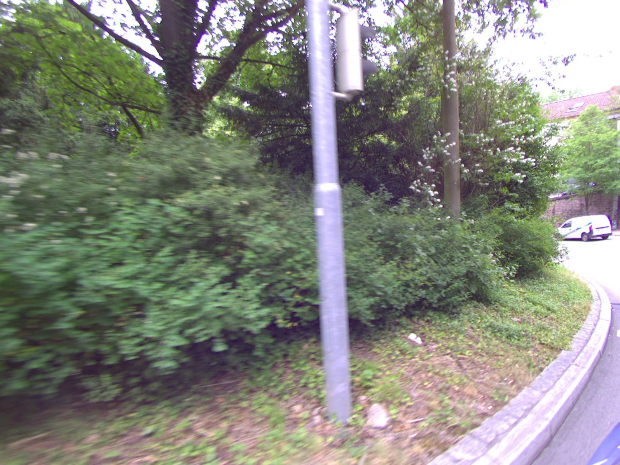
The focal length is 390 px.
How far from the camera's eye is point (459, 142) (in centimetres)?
759

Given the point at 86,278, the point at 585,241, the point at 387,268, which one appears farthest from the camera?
the point at 585,241

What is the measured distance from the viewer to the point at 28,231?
2.98 metres

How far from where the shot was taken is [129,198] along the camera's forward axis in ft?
10.8

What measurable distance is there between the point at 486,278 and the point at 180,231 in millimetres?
4557

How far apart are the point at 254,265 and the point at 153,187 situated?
1090 mm

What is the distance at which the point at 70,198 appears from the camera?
3.74 metres

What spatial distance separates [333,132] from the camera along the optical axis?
2768 mm

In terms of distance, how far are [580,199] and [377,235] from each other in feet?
139

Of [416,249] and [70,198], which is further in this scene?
[416,249]

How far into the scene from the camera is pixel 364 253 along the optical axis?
4.39 metres

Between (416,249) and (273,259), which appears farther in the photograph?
(416,249)

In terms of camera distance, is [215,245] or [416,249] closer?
[215,245]

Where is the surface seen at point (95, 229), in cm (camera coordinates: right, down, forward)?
(-157, -2, 290)

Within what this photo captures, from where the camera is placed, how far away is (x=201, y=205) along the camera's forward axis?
9.64ft

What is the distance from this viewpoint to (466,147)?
820cm

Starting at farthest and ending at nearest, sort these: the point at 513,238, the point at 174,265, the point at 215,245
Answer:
1. the point at 513,238
2. the point at 215,245
3. the point at 174,265

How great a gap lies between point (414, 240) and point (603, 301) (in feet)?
17.1

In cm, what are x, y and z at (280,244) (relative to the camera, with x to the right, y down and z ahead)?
(-27, 11, 368)

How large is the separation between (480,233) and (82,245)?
598cm

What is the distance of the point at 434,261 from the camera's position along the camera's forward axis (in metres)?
4.80

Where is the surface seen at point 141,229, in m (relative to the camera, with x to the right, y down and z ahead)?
(-1.36, -0.03, 3.19)

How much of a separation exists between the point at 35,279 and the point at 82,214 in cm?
91
